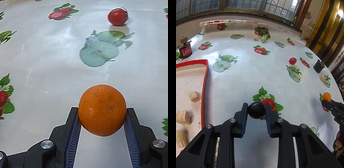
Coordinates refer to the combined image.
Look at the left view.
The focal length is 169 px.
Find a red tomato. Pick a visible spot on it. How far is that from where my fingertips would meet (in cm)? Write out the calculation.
Where the fingertips would meet: pixel (102, 115), depth: about 12.9 cm
Red tomato: pixel (118, 17), depth: about 28.8 cm
Forward = object depth - fingertip depth = 28.8 - 12.9 = 15.9 cm
Right of the fingertips: about 2.9 cm
Down from the fingertips: about -12.9 cm
Straight-line distance = sqrt(forward^2 + right^2 + down^2) = sqrt(15.9^2 + 2.9^2 + (-12.9)^2) = 20.7 cm
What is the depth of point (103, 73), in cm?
22.7
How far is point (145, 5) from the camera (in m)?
0.35
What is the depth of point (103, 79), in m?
0.22
